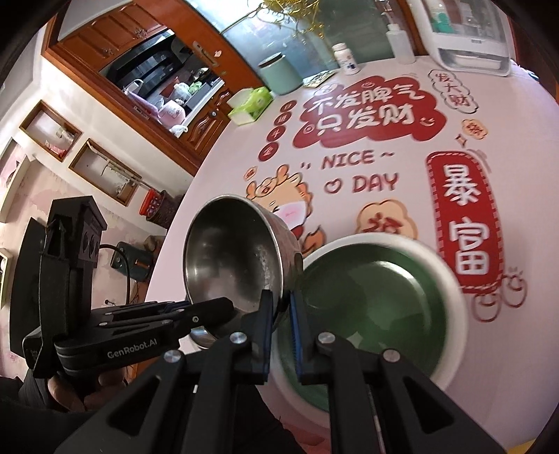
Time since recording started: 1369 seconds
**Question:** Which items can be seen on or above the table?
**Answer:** Metal bowl, green-and-white bowl, canister, bottles, green packet

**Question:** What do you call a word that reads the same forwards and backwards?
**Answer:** It is called a palindrome.

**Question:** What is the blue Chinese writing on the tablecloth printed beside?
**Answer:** The writing is red and white, not blue; it's beside cartoon figures.

**Question:** quick q: point column 203, row 317 under 30 cm from the cam?
**Answer:** Yes.

**Question:** Distance of point column 119, row 129 from the lens? Roughly is fine.
**Answer:** 103 cm.

**Question:** Checking: how far is the green canister seen at column 279, row 75 from my camera right now? Roughly is fine.
**Answer:** 53 cm.

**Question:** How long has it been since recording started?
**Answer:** It has been 1369 seconds since recording started.

**Question:** With point column 394, row 243 as zero, what's the depth of point column 179, row 131? Roughly is fine.
**Answer:** 99 cm.

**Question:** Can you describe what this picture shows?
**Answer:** A black gripper holds a shiny metal bowl over a table with a red-patterned Chinese tablecloth, next to a larger bowl with a green inside and white rim.

